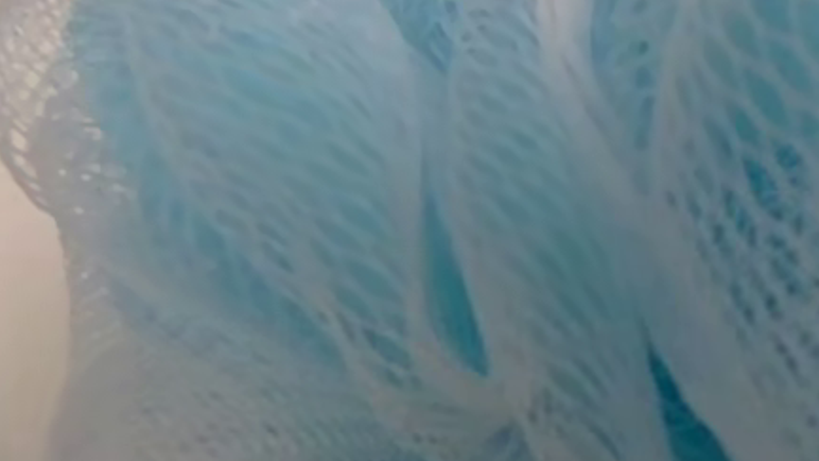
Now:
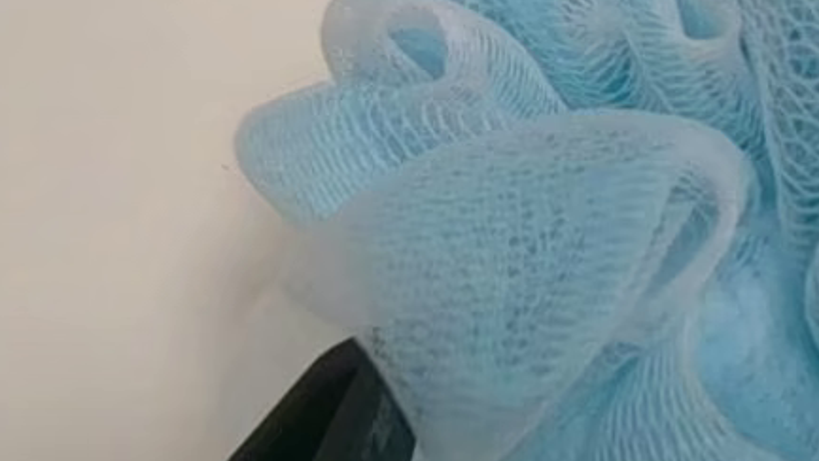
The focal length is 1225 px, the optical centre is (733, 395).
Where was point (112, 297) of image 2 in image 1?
out of view
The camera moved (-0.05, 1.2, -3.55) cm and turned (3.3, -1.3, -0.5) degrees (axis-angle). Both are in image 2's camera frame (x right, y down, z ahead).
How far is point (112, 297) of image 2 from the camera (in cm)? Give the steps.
Same point in image 1: out of view, so can't triangulate
Estimated depth ≈ 23.5 cm
